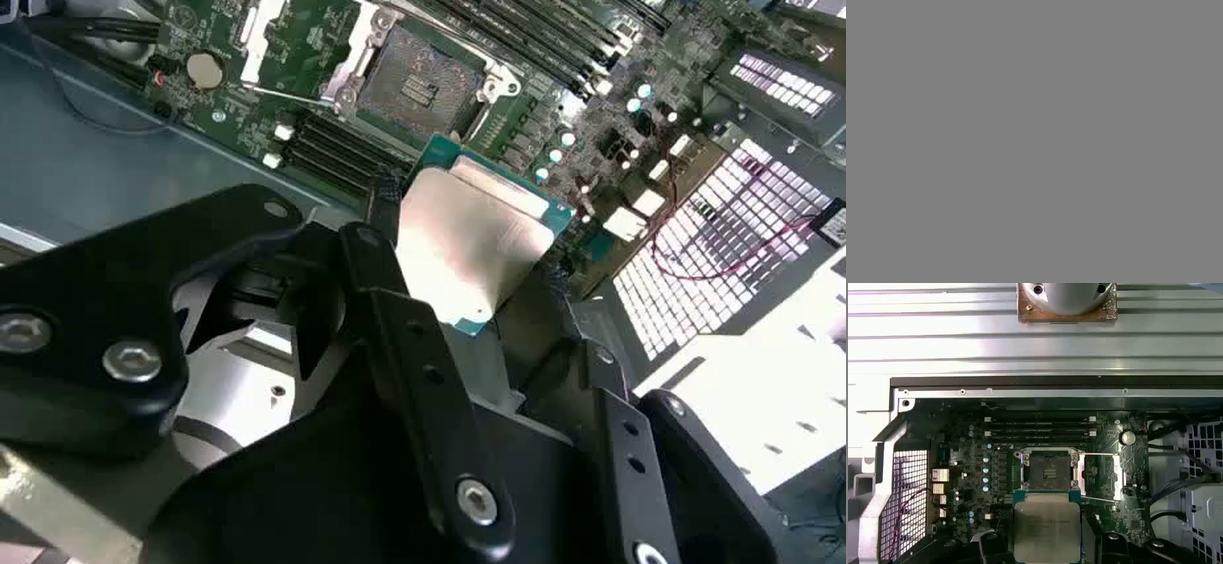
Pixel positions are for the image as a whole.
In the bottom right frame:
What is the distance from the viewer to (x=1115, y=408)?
0.332 metres

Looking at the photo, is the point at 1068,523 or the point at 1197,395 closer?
the point at 1068,523

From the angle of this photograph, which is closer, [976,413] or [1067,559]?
[1067,559]

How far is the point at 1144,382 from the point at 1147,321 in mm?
233

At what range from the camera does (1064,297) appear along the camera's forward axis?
13.08 inches

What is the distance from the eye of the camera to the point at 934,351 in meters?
0.374

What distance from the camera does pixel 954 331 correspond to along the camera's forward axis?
37.7 cm

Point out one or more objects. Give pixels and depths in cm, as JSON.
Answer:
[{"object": "cpu cover", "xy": [1100, 475], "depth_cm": 34.0}]

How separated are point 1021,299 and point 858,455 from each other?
35.2cm

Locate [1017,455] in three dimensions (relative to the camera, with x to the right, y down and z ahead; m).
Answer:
(-0.026, 0.047, 0.343)

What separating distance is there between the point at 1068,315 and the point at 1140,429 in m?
0.205

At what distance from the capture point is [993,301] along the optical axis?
382 mm

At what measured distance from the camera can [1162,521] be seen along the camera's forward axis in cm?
34.6

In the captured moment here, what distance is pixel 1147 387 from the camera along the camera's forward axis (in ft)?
0.651

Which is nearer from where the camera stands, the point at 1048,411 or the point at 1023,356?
the point at 1048,411

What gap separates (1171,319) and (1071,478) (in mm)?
294

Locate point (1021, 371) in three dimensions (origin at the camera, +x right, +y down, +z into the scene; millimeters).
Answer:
(-22, -81, 370)

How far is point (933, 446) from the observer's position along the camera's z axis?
319mm
